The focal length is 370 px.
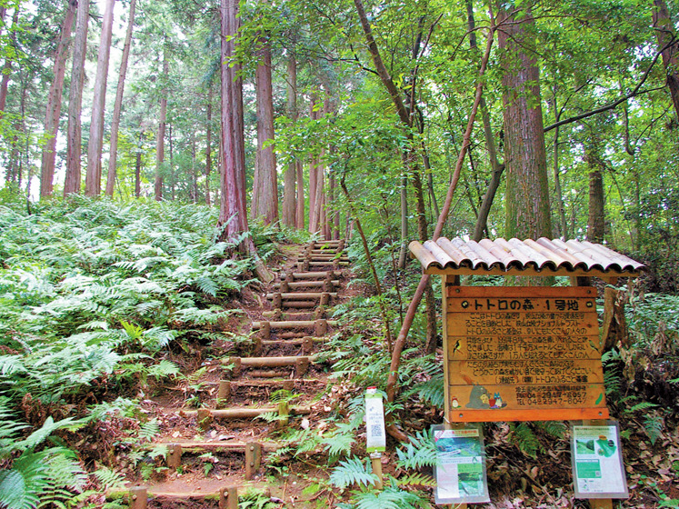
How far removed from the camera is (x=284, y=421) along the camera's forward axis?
3559 millimetres

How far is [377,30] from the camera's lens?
16.2ft

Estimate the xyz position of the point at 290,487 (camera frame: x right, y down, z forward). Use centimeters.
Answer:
(-39, 184, 293)

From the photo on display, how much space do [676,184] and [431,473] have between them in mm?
9374

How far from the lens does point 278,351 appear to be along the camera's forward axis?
5241 mm

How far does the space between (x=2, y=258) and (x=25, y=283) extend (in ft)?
6.73

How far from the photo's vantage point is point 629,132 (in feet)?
34.8

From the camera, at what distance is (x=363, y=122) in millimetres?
3992

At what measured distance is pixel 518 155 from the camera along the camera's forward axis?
4908 mm

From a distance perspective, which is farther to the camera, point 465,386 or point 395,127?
point 395,127

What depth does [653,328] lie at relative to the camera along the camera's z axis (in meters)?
4.26

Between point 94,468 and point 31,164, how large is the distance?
3015 cm

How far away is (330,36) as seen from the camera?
4.96 metres

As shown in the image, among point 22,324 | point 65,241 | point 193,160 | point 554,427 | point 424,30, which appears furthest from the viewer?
point 193,160

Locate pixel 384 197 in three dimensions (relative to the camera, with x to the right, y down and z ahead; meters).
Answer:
(0.51, -0.65, 4.25)

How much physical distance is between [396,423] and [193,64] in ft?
56.7

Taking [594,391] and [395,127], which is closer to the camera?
[594,391]

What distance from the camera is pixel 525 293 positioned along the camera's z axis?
2804mm

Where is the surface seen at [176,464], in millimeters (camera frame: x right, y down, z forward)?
(-1390, 1793, 3125)

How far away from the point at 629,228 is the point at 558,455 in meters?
10.2

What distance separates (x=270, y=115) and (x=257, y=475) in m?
10.1

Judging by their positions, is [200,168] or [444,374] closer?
[444,374]

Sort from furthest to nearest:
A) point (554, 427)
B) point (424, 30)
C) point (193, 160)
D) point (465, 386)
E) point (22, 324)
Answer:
point (193, 160) > point (424, 30) > point (22, 324) > point (554, 427) > point (465, 386)
